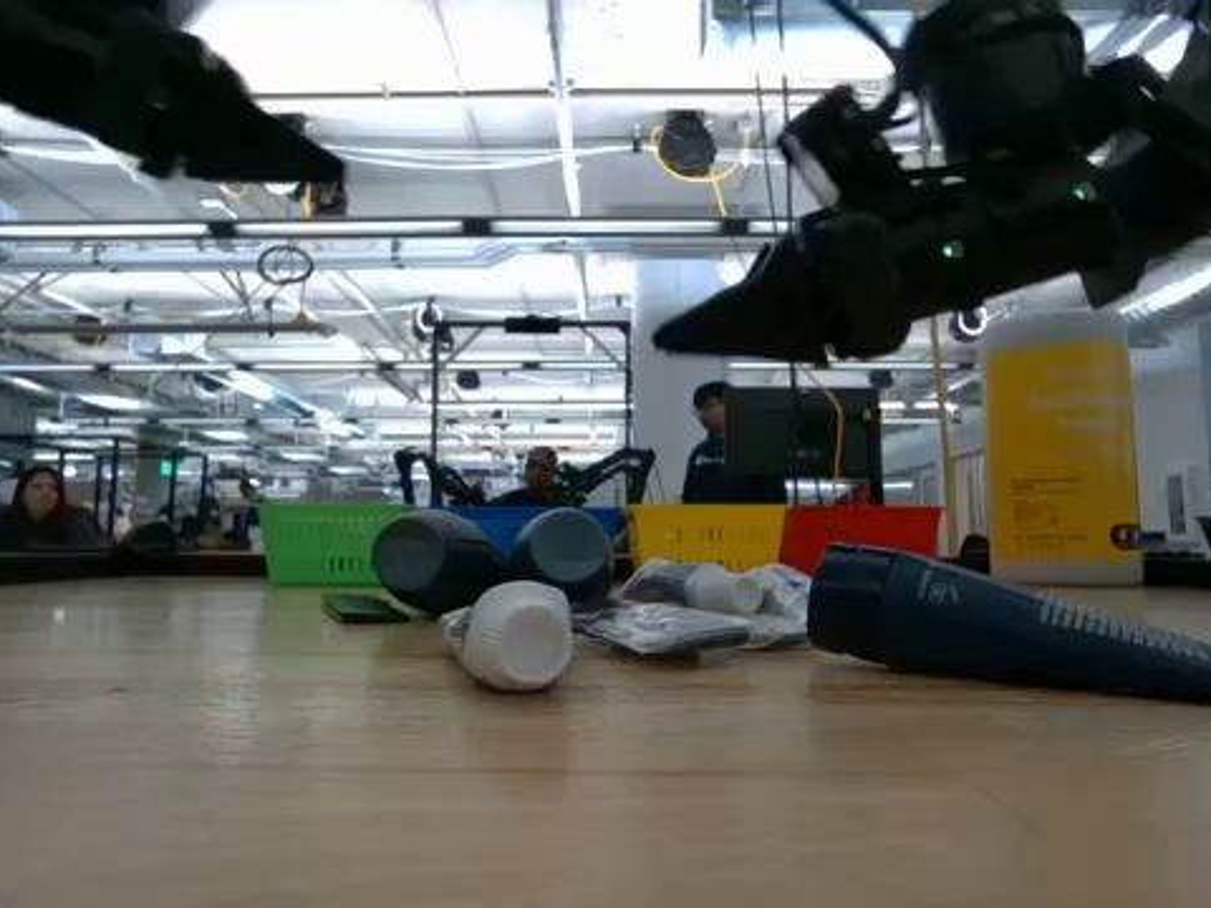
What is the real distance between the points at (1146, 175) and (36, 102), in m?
0.498
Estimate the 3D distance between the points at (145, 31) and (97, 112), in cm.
3.7
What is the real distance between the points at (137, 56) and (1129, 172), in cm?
42.1
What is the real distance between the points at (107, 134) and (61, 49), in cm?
8.4
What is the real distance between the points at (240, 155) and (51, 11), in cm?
9.4
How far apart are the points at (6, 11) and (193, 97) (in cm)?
8.3
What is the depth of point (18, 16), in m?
0.366
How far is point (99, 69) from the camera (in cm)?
32.3
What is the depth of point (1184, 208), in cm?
35.1
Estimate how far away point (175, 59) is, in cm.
37.4
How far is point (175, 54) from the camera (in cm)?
37.3
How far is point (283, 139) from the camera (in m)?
0.411
